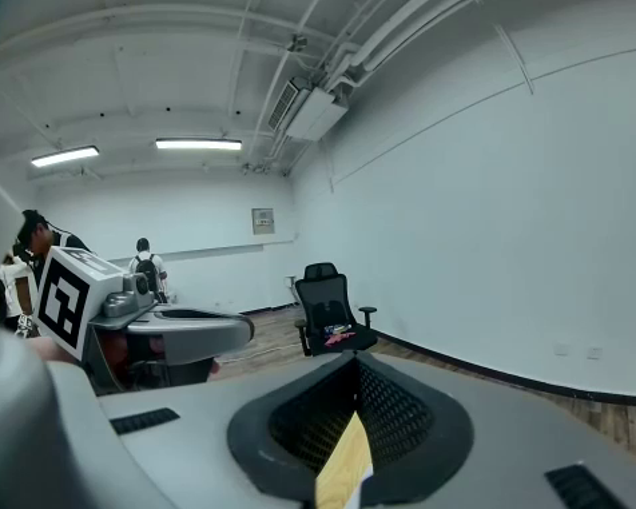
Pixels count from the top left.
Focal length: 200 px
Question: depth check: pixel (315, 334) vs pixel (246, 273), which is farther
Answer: I think pixel (246, 273).

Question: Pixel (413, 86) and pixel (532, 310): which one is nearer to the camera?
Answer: Pixel (532, 310) is nearer.

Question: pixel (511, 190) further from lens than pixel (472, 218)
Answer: no

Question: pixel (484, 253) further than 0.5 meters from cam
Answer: yes

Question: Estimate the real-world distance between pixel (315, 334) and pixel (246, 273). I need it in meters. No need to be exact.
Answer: Looks like 2.9 meters.

